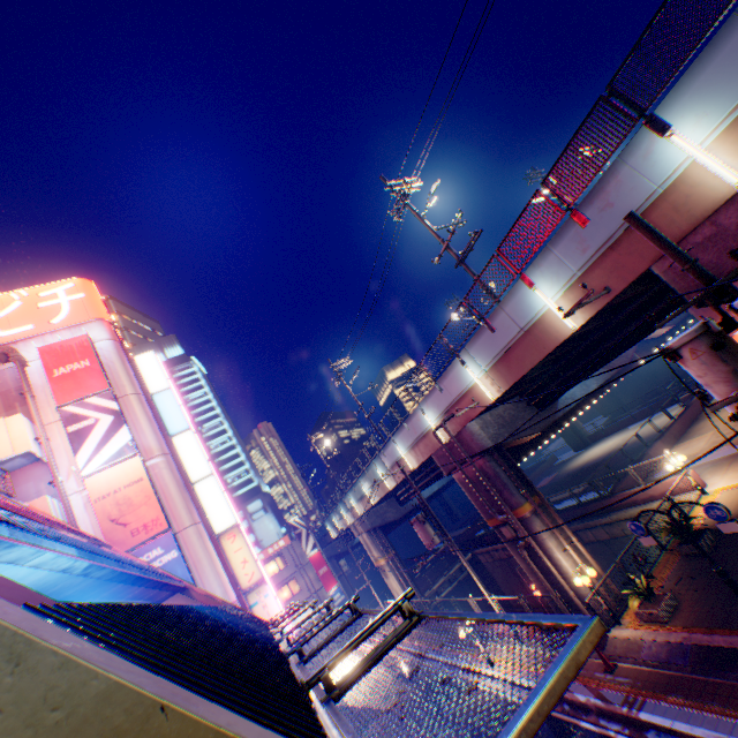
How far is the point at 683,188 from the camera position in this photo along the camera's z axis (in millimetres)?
8578

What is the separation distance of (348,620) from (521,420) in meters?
14.8

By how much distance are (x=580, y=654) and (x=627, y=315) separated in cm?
1514

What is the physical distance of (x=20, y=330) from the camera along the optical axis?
22.9 m

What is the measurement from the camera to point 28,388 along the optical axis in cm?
1956

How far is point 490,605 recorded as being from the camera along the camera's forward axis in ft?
130

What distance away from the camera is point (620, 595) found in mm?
14945

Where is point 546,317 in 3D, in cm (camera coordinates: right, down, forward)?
(604, -175, 1259)

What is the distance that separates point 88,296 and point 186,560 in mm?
18947

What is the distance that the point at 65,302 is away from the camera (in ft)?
80.6

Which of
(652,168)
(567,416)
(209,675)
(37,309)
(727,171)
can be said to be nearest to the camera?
(209,675)

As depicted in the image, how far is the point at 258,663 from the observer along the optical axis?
3.25 meters

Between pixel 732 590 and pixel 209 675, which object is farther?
pixel 732 590

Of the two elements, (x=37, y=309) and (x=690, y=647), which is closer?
(x=690, y=647)

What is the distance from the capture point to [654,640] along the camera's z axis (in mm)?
11898

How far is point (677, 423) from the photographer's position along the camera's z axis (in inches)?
1123

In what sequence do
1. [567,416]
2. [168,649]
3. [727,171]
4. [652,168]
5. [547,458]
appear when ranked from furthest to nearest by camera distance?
1. [547,458]
2. [567,416]
3. [652,168]
4. [727,171]
5. [168,649]

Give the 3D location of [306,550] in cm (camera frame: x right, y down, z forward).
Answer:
(-746, 2156, 4381)

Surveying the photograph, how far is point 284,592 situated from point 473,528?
23141 millimetres

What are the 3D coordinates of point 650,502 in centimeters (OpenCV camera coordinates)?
(1605, 758, 2100)

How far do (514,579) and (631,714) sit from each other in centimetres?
2658

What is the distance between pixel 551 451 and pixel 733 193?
6595 centimetres

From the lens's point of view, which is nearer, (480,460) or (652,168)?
(652,168)
